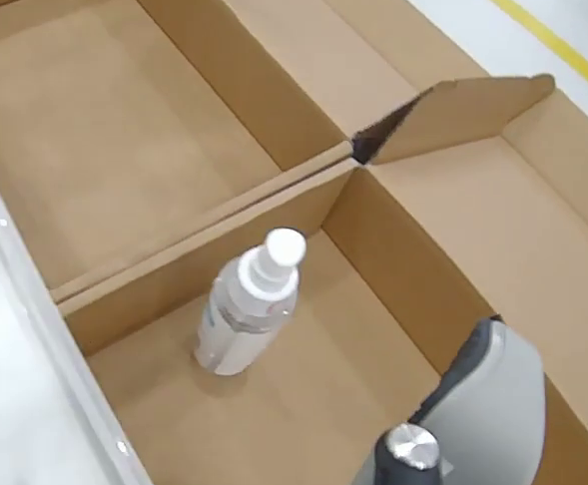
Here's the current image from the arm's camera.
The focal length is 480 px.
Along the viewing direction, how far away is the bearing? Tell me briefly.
I'd need a view that shows the bearing, and this one doesn't.
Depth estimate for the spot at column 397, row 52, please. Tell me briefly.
The spot at column 397, row 52 sits 521 millimetres from the camera.
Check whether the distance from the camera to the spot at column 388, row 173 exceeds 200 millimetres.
yep
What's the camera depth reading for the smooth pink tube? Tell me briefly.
This image doesn't seem to have a smooth pink tube in it.
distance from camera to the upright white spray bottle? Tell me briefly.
In this image, the depth of the upright white spray bottle is roughly 211 millimetres.
